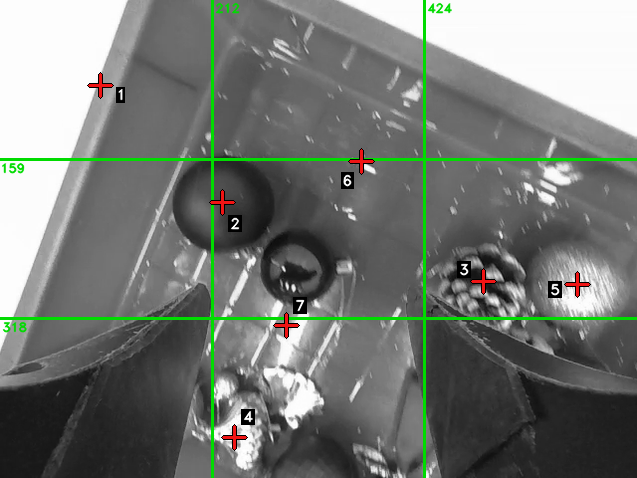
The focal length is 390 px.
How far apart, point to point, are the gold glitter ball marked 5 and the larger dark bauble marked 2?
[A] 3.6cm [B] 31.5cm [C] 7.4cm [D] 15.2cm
D
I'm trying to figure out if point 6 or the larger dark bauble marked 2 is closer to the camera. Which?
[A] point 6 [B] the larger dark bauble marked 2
B
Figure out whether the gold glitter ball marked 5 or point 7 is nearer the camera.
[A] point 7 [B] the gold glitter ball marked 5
B
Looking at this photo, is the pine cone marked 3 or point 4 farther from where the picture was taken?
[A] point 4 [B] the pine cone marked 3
A
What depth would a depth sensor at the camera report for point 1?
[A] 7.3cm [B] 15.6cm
B
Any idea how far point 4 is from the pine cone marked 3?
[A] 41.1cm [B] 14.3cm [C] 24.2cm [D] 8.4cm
B
